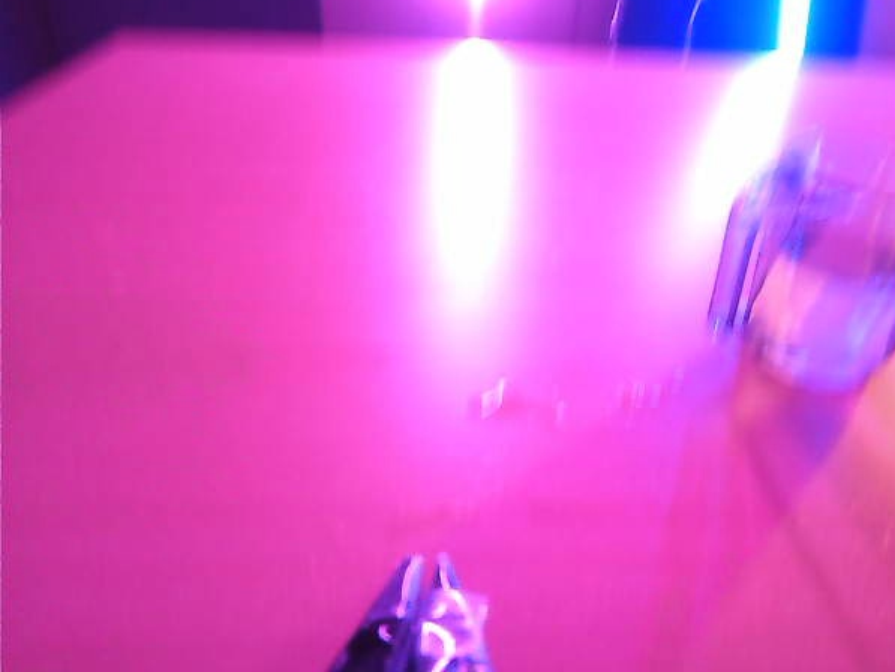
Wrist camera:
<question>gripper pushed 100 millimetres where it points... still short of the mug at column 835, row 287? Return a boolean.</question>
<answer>True</answer>
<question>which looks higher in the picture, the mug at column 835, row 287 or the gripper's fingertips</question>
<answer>The mug at column 835, row 287</answer>
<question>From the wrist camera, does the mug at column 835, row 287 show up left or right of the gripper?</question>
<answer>Right</answer>
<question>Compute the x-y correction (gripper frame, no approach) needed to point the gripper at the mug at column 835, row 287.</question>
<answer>Right 154 millimetres, down 53 millimetres</answer>
